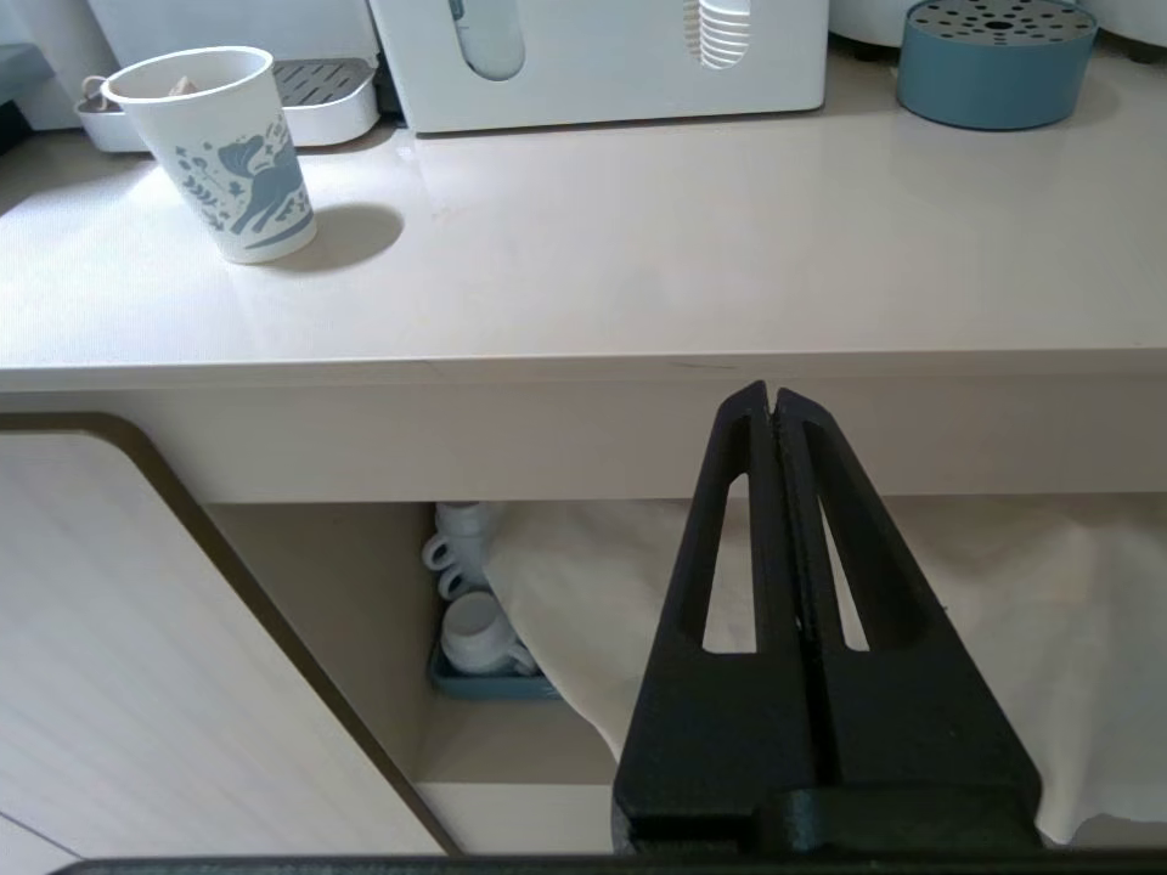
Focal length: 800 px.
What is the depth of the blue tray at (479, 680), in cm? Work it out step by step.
Physical size ≈ 11.0 cm
Opposite edges: (429, 666), (542, 699)
Size in the image = √((542 - 429)² + (699 - 666)²) = 118 px
Depth = focal length · physical size / size in the image = 800 · 11.0 / 118 = 74.6 cm
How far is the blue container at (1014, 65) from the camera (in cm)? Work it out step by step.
Physical size ≈ 11.0 cm
Opposite edges: (900, 65), (1086, 65)
Size in the image = 1086 - 900 = 186 px
Depth = focal length · physical size / size in the image = 800 · 11.0 / 186 = 47.3 cm
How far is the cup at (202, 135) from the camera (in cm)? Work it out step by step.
Physical size ≈ 10.3 cm
Opposite edges: (181, 53), (236, 262)
Size in the image = √((236 - 181)² + (262 - 53)²) = 216 px
Depth = focal length · physical size / size in the image = 800 · 10.3 / 216 = 38.1 cm
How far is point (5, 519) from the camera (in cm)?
42.6
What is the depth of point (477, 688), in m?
0.749
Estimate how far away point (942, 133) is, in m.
0.494
